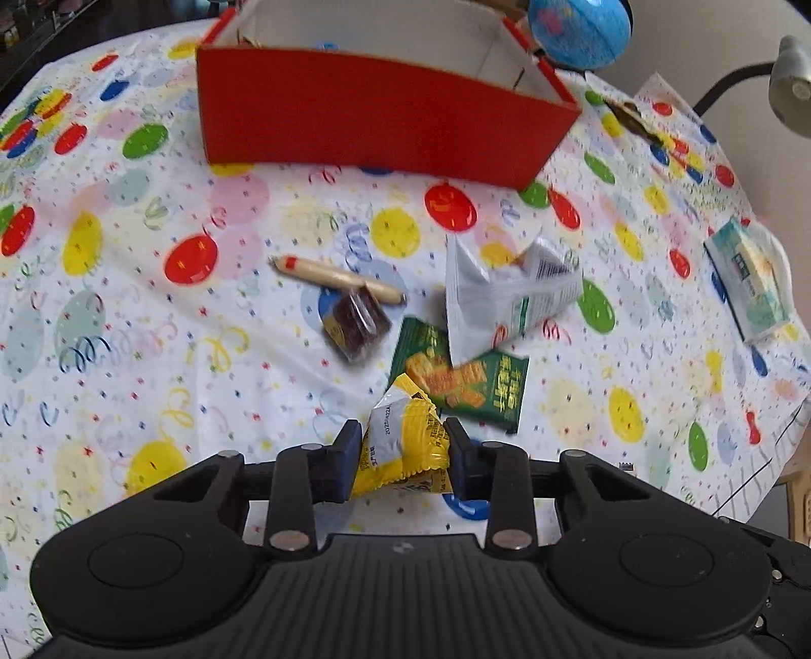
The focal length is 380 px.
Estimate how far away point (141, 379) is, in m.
0.176
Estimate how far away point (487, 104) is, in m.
0.218
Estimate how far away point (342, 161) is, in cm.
26.8
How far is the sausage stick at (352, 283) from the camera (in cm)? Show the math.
Real size ≈ 8.7 cm
Opposite edges: (271, 260), (405, 298)
Size in the image = √((405 - 271)² + (298 - 260)²) = 139 px
Depth = focal length × real size / size in the image = 380 × 8.7 / 139 = 23.8 cm
